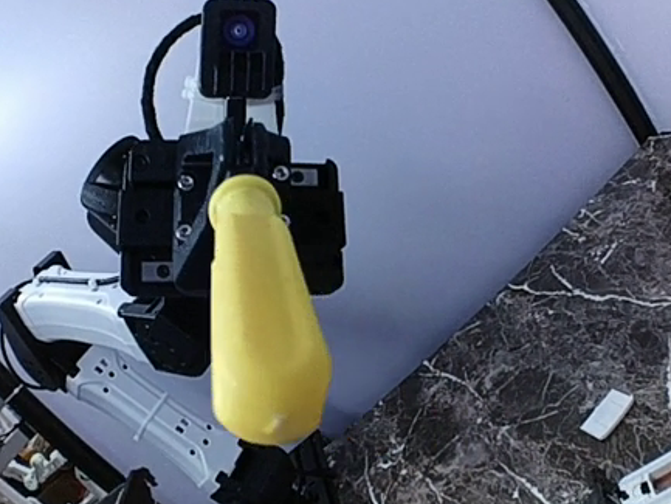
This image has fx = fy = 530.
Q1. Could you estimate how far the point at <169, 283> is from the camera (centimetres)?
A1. approx. 22.7 cm

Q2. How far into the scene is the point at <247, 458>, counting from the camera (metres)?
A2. approx. 0.527 m

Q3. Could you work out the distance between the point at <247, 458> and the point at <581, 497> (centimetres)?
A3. approx. 33.4 cm

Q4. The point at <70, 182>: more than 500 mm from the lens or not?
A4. yes

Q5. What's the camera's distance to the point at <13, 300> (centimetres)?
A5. approx. 44.4 cm

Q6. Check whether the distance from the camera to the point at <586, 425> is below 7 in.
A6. no

